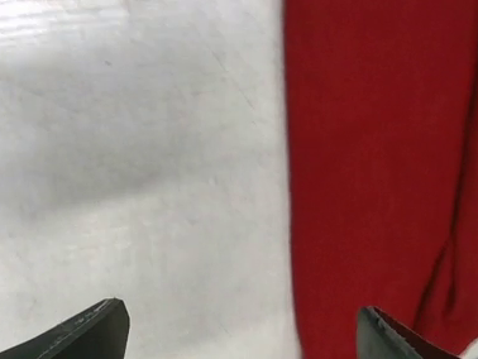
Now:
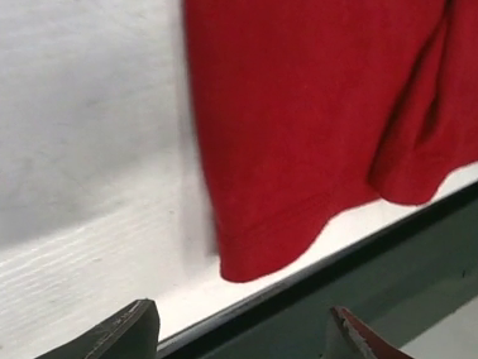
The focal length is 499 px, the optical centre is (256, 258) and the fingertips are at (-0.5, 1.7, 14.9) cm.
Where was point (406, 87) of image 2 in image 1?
[432, 278]
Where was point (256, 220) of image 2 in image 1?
[330, 343]
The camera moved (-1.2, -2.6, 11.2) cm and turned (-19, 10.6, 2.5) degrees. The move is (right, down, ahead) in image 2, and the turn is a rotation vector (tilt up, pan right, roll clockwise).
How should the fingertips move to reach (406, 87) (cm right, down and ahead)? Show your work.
Match in image 1: (432, 278)
Lens distortion: small
Without the rotation = (432, 278) rotated by (19, -10.6, -2.5) degrees = (335, 105)
Disparity in x = 335 - 406 = -71 px
Pixels from centre = 335 - 256 = 79 px
Depth = (focal length × move right - pixels from centre × move ahead) / disparity = (499 × (-1.2) - 79 × 11.2) / (-71) = (-598.8 - 884.8) / (-71) = -1483.6 / (-71) = 20.9 cm
Right of the camera = (x - centre x) × depth / focal length = (406 - 256) × 20.9 / 499 = 6.3 cm
Down from the camera = (y - centre y) × depth / focal length = (87 - 258) × 20.9 / 499 = -7.2 cm
From the fingertips = (right, down, depth) - fingertips = (6.3, -7.2, 20.9) - (-0.5, 1.7, 14.9) = (6.8, -8.9, 6.0) cm
Is that point where the fingertips would close? no
